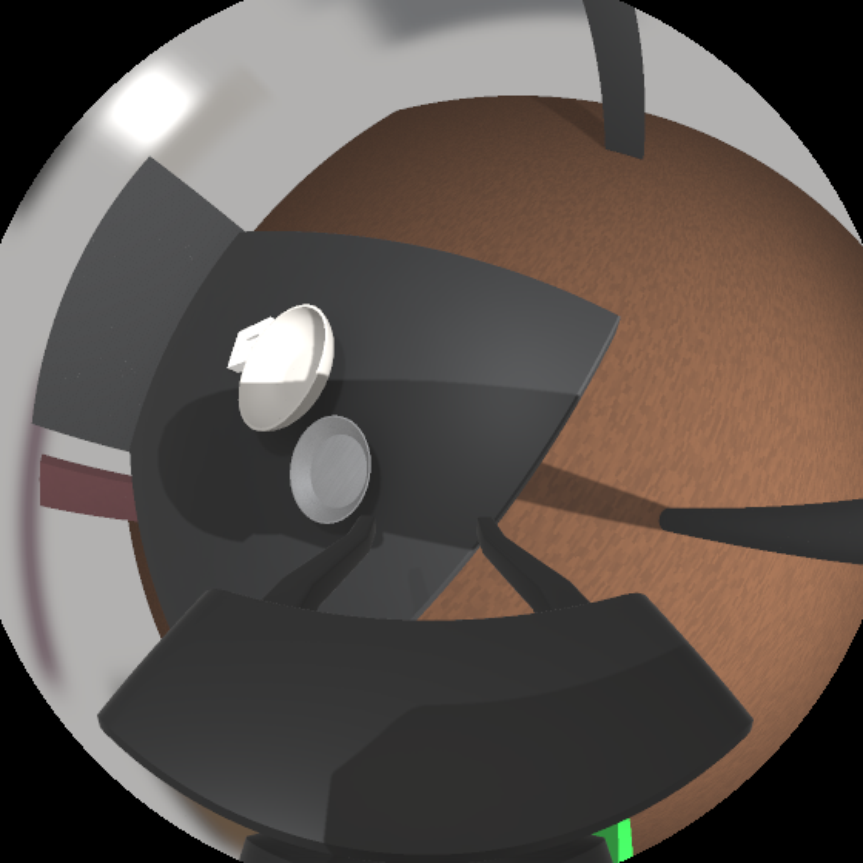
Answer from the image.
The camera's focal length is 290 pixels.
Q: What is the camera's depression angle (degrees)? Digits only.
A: 64
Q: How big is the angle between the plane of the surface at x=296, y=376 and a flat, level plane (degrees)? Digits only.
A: 0
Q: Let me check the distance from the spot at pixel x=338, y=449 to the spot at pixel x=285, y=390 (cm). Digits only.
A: 11.3
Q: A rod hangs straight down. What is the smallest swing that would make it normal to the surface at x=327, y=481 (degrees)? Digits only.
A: 0
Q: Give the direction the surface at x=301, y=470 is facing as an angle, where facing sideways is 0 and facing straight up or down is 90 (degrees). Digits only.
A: 39
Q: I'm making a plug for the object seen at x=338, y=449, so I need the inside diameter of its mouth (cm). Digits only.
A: 8.9
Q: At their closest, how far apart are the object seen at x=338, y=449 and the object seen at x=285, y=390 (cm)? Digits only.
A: 1.3
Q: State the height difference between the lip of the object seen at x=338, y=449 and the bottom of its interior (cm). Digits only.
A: 1.5
